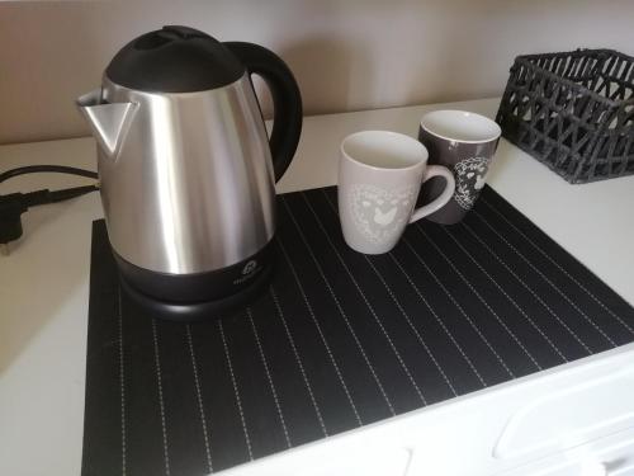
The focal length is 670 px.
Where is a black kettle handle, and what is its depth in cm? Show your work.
Location: (279, 100)
Edges: (258, 45), (289, 164)
Size in pixels = √((289 − 258)² + (164 − 45)²) = 123 px
Real size ≈ 11.2 cm
Depth = focal length × real size / size in pixels = 670 × 11.2 / 123 = 61.0 cm
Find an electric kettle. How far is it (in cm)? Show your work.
Location: (190, 166)
Edges: (190, 29), (193, 311)
Size in pixels = √((193 − 190)² + (311 − 29)²) = 282 px
Real size ≈ 22.7 cm
Depth = focal length × real size / size in pixels = 670 × 22.7 / 282 = 53.9 cm
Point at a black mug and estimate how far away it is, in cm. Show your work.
Location: (458, 156)
Edges: (452, 224), (462, 111)
Size in pixels = √((462 − 452)² + (224 − 111)²) = 113 px
Real size ≈ 11.8 cm
Depth = focal length × real size / size in pixels = 670 × 11.8 / 113 = 70.0 cm
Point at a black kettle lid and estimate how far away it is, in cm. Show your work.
Location: (174, 62)
Edges: (108, 65), (240, 62)
Size in pixels = √((240 − 108)² + (65 − 62)²) = 132 px
Real size ≈ 10.2 cm
Depth = focal length × real size / size in pixels = 670 × 10.2 / 132 = 51.8 cm
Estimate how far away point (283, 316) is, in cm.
60.6
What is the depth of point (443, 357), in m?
0.576
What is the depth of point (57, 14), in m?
0.773
